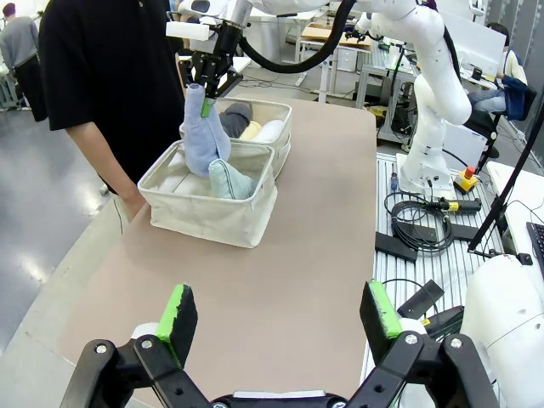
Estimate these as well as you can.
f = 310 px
The spot at pixel 328,255 is at a depth of 674 mm.
The spot at pixel 191,241 is at a depth of 693 mm.
The spot at pixel 224,53 is at a depth of 485 mm.
The spot at pixel 433,232 is at a depth of 892 mm.
The spot at pixel 304,87 is at a depth of 3746 mm.
The spot at pixel 51,332 is at a depth of 1296 mm.
The depth of the spot at pixel 249,287 is 612 mm.
